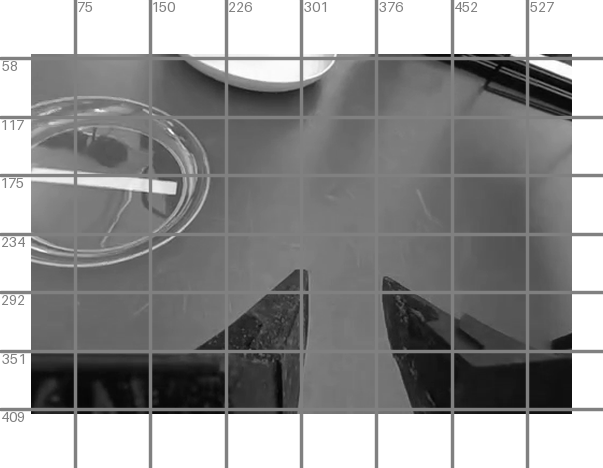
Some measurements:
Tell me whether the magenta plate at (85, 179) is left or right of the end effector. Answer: Left
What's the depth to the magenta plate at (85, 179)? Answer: Approximately 25.7 centimeters
